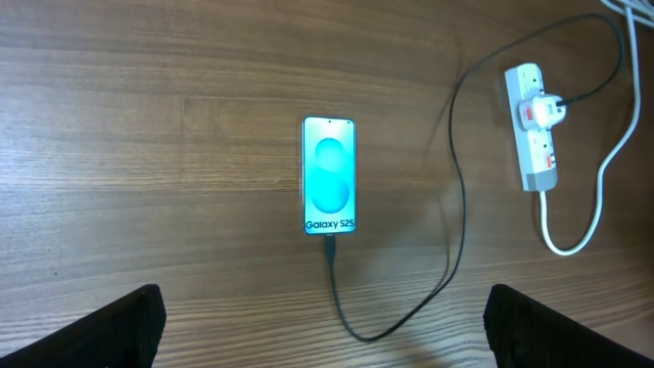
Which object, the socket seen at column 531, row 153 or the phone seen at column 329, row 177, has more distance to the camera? The socket.
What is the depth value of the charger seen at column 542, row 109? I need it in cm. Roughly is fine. Around 49 cm.
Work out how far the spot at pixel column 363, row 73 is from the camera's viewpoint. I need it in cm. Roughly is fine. Around 45 cm.
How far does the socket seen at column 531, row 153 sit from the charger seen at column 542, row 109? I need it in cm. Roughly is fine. Around 7 cm.
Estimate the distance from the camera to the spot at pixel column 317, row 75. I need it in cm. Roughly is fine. Around 43 cm.
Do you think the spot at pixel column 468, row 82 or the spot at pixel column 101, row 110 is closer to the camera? The spot at pixel column 101, row 110.
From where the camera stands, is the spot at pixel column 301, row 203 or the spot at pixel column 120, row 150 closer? The spot at pixel column 120, row 150.
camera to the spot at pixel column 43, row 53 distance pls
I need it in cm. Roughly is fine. Around 32 cm.
